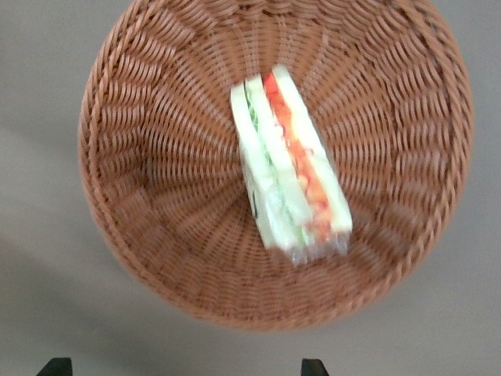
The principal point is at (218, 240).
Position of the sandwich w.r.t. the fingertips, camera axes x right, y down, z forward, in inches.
[2.3, -4.0, 3.4]
